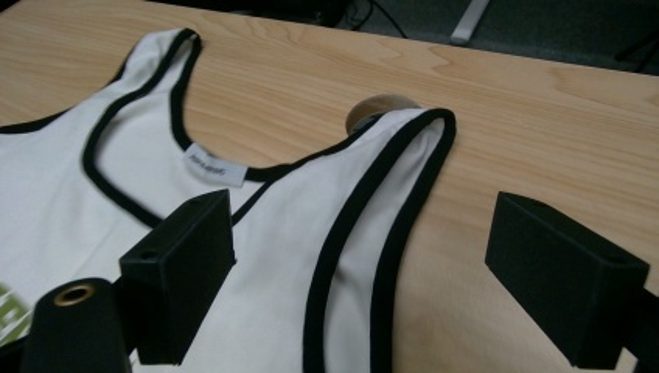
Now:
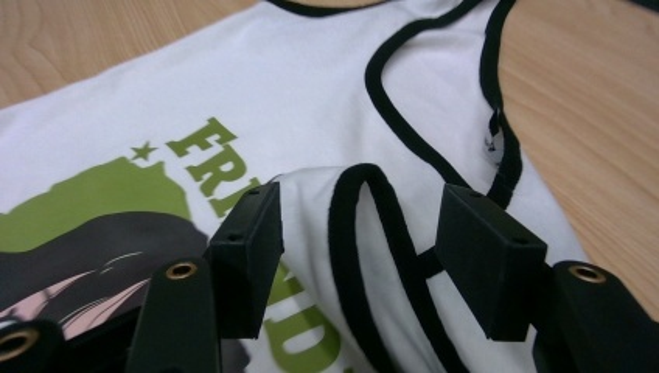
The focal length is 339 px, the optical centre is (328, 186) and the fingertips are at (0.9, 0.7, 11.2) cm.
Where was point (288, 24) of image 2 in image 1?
[15, 144]
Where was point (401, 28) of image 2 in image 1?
[105, 112]
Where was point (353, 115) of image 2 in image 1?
[73, 198]
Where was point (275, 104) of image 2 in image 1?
[13, 215]
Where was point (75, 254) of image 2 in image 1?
out of view
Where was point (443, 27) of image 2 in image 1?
[145, 94]
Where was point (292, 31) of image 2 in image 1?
[20, 149]
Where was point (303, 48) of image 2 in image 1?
[31, 160]
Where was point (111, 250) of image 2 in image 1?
out of view
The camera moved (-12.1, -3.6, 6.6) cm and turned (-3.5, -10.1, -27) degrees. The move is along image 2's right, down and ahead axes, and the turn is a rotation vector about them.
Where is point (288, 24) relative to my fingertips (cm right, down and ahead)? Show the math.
In image 1: (15, 144)
Lens distortion: small
Without the rotation = (15, 144) rotated by (3.5, 10.1, 27) degrees = (154, 19)
Parallax in x = 154 - 288 = -134 px
Pixels from centre = 154 - 328 = -174 px
Depth = (focal length · move right - pixels from centre · move ahead) / parallax = (339 · (-12.1) - (-174) · 6.6) / (-134) = (-4101.9 - (-1148.4)) / (-134) = -2953.5 / (-134) = 22.0 cm
Right of the camera = (x - centre x) · depth / focal length = (288 - 328) · 22.0 / 339 = -2.6 cm
Down from the camera = (y - centre y) · depth / focal length = (24 - 186) · 22.0 / 339 = -10.5 cm
Offset = (right, down, depth) - fingertips = (-2.6, -10.5, 22.0) - (0.9, 0.7, 11.2) = (-3.5, -11.2, 10.8) cm
Between the fingers? no
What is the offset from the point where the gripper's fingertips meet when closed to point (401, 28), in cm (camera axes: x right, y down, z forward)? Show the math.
In image 1: (105, 112)
Lens distortion: small
Without the rotation = (105, 112) rotated by (3.5, 10.1, 27) degrees = (234, 23)
Parallax in x = 234 - 401 = -167 px
Pixels from centre = 234 - 328 = -94 px
Depth = (focal length · move right - pixels from centre · move ahead) / parallax = (339 · (-12.1) - (-94) · 6.6) / (-167) = (-4101.9 - (-620.4)) / (-167) = -3481.5 / (-167) = 20.8 cm
Right of the camera = (x - centre x) · depth / focal length = (401 - 328) · 20.8 / 339 = 4.5 cm
Down from the camera = (y - centre y) · depth / focal length = (28 - 186) · 20.8 / 339 = -9.7 cm
Offset = (right, down, depth) - fingertips = (4.5, -9.7, 20.8) - (0.9, 0.7, 11.2) = (3.6, -10.4, 9.6) cm
Between the fingers? no
